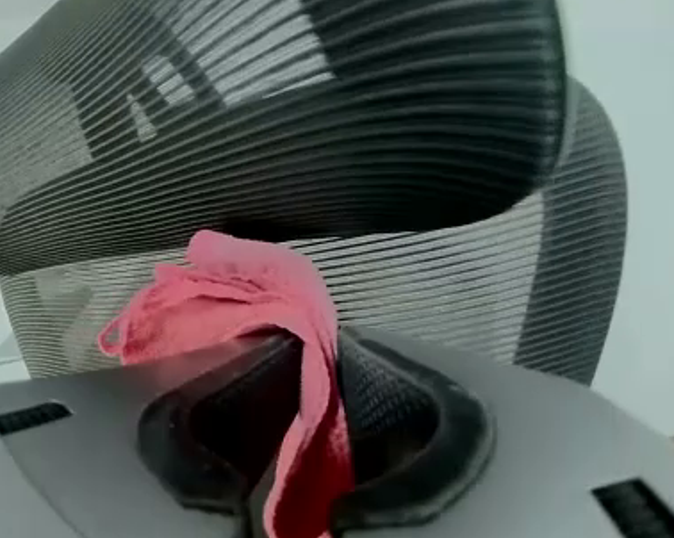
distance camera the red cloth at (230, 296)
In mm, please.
105 millimetres
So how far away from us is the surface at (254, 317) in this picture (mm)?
96 millimetres
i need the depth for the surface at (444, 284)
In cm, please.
12.5 centimetres
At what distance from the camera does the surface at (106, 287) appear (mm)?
158 millimetres
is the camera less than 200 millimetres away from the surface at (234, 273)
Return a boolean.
true
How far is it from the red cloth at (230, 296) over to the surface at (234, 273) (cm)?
0.9 centimetres
